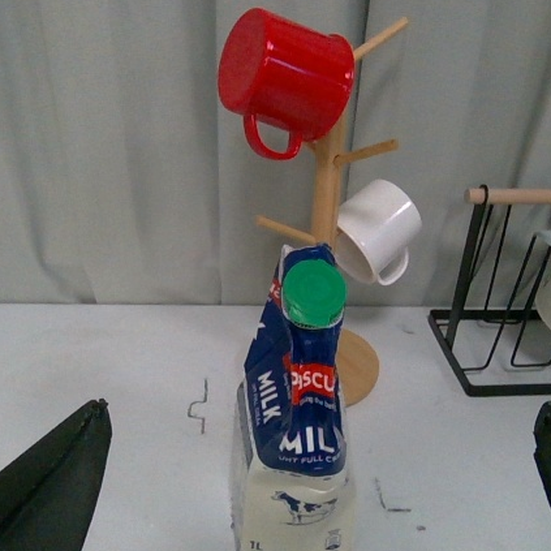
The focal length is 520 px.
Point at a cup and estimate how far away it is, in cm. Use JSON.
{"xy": [284, 76], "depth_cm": 32.5}
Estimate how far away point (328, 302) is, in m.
0.243
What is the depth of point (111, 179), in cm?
49.2
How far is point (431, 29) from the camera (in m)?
0.425
